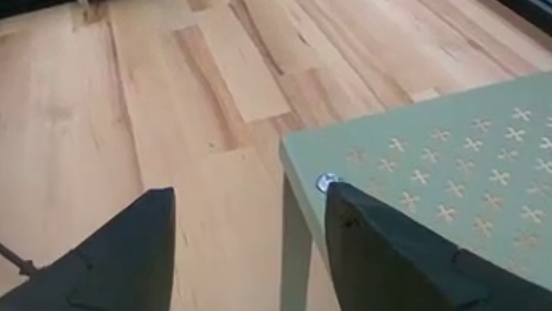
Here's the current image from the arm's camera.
Along the camera's viewing axis, the spot at pixel (212, 224) is 35.8 cm out.
The spot at pixel (208, 75) has a depth from the camera of 47.4 cm.
In this image, the spot at pixel (66, 35) is behind the spot at pixel (138, 248) by roughly 46.7 cm.
The camera sees the spot at pixel (90, 99) at a depth of 45.9 cm.
The spot at pixel (144, 181) lies at roughly 38.7 cm from the camera.
A string stretched from the spot at pixel (90, 99) to the spot at pixel (256, 251) would measure 22.7 cm.
